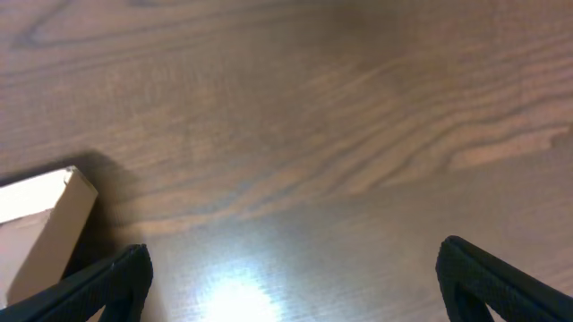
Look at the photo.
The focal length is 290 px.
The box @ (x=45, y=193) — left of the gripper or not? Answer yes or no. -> yes
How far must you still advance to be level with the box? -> 7.2 in
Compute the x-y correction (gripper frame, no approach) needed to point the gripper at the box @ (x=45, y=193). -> left 9.8 in, down 3.4 in
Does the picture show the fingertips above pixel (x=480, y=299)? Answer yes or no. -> yes
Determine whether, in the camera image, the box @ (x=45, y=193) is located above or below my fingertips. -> above
